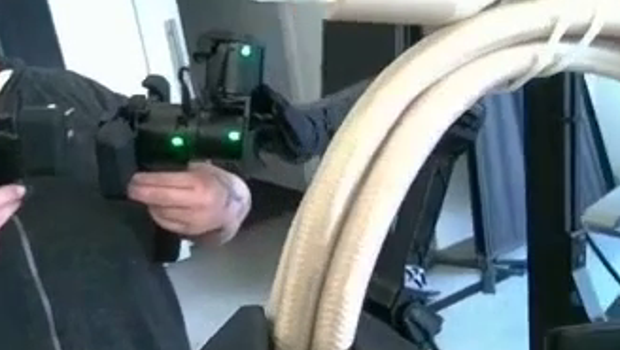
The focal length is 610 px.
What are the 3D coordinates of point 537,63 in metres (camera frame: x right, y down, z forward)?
(0.038, -0.018, 0.109)

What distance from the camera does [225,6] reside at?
3.607 m

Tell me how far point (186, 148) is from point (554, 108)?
31.8 centimetres

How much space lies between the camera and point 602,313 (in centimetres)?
56.3

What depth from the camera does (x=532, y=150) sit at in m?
0.558

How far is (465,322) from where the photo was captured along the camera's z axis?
283.4cm

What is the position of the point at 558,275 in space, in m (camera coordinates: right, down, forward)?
(0.221, 0.091, 0.567)

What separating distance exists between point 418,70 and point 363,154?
0.053 ft

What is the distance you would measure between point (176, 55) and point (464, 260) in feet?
6.583

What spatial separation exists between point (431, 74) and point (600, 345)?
93 millimetres

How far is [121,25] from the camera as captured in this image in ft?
10.776

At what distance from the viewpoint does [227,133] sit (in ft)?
1.842

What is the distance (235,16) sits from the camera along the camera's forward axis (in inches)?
142.57

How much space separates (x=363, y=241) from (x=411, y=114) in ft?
0.071

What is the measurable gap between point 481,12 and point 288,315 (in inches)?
2.29

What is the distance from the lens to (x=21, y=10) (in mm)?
2146

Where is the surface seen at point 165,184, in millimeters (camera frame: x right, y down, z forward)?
(-139, 9, 575)

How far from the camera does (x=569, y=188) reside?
0.544 metres
